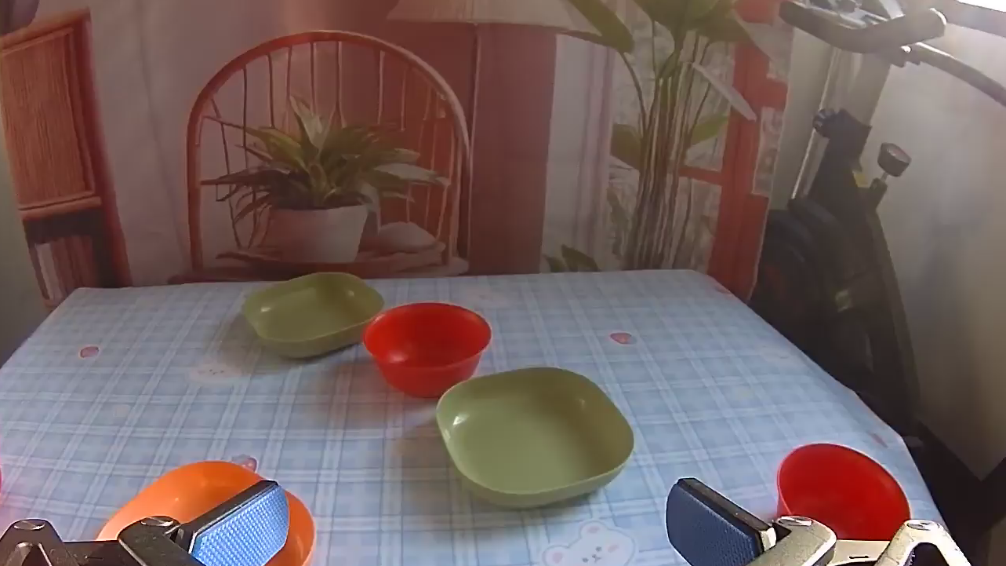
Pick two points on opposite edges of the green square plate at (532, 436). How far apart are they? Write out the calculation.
Real span ≈ 14.7 cm
Edge pixels: (451, 457), (620, 412)
Span in pixels = √((620 − 451)² + (457 − 412)²) = 175 px
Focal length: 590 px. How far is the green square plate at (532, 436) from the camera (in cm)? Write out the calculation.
Distance = focal length × real span ÷ span in pixels = 590 × 14.7 ÷ 175 = 49.6 cm
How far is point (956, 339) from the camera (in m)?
0.84
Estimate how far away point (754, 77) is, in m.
0.78
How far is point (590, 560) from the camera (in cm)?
39.2
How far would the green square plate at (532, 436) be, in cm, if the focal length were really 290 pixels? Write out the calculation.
Distance = focal length × real span ÷ span in pixels = 290 × 14.7 ÷ 175 = 24.4 cm
